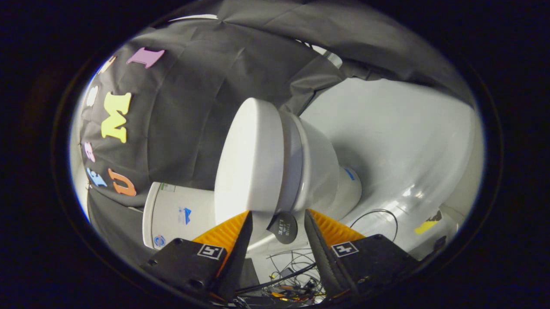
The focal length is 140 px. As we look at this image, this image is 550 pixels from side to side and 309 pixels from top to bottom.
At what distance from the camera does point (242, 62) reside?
673 mm

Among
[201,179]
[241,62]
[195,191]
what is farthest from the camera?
[201,179]

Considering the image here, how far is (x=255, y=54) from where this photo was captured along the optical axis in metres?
0.635

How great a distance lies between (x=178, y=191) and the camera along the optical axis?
47.5 cm

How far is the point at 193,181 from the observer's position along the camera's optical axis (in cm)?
103.9

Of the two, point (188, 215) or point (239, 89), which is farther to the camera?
point (239, 89)

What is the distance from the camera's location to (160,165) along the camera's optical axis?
2.651ft

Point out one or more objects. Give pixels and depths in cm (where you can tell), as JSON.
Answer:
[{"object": "seat", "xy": [291, 159]}, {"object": "round dark tag", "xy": [283, 228]}, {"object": "bowl", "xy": [320, 167]}, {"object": "tank", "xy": [175, 215], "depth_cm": 36.7}, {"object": "white lid", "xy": [249, 159]}, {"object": "pale floor", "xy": [405, 141]}]

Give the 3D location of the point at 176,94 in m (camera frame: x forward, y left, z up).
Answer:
(0.638, 0.631, 0.442)

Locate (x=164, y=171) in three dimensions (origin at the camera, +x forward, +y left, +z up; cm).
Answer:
(85.0, 88.6, -14.8)

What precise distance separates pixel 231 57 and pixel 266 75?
0.936 ft

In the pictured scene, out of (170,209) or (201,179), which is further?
(201,179)

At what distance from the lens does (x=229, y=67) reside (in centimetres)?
67.9

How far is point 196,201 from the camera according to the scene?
0.482 meters

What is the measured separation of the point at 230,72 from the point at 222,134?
507 mm

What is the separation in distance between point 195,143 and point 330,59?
49.75 inches

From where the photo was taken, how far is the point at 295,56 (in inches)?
26.96

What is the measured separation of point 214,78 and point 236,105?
0.277m
